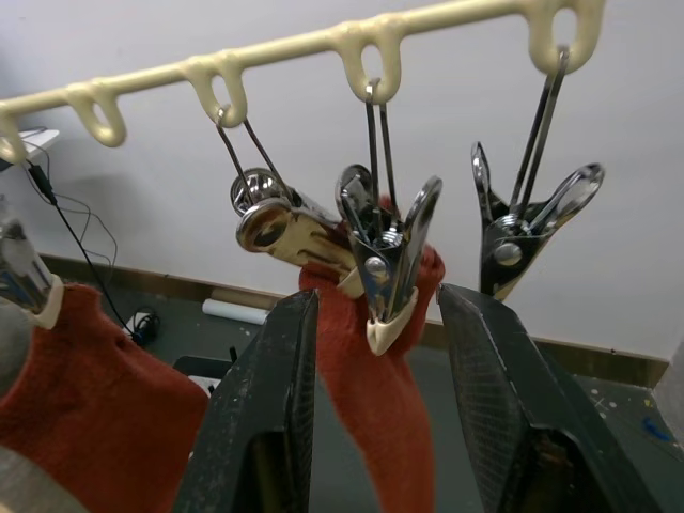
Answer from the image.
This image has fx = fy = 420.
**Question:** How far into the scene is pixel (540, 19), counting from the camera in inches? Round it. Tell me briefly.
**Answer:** About 5 in from the camera.

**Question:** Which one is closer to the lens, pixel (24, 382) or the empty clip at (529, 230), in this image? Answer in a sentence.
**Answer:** The empty clip at (529, 230) is closer.

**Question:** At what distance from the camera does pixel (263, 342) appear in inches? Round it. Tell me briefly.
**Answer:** Estimated at 3 in.

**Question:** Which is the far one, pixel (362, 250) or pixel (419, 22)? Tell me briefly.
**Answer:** Looks like pixel (362, 250).

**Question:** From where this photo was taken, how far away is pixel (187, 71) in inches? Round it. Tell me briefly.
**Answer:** 6 in, roughly.

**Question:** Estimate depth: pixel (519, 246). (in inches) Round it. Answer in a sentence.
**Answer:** That's 6 in.

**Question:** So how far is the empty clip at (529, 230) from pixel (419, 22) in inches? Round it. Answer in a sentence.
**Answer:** It comes to 3 in.

